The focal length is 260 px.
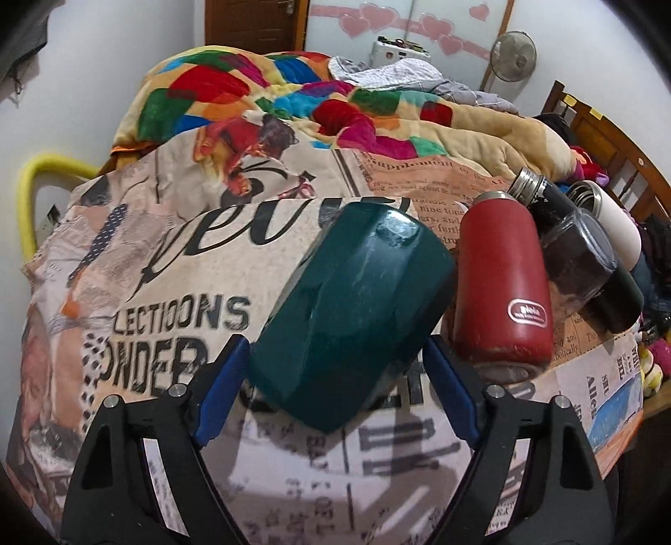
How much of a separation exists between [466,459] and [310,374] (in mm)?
114

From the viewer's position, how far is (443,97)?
0.53m

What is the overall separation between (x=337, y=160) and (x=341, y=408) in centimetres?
34.5

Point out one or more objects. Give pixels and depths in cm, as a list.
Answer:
- dark green shiny plastic cup (352, 310): 9.0 cm

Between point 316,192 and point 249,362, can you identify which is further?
point 316,192

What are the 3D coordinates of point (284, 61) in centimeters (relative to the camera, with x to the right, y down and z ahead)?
(-15.7, -63.5, 58.2)

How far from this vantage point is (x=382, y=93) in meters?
0.55

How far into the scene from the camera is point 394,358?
0.10 m

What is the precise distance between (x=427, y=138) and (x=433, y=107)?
14.6 centimetres

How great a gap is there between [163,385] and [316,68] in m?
0.88

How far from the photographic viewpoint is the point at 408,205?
0.663ft

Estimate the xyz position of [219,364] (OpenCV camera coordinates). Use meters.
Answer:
(-0.043, 0.035, 0.085)

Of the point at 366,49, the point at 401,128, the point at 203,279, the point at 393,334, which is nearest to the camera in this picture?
the point at 393,334

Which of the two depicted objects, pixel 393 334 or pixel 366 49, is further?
pixel 366 49

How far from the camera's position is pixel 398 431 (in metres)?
0.12

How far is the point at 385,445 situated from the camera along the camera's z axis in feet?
0.36

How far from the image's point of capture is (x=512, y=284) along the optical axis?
0.343ft

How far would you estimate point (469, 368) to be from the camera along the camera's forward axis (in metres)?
0.08
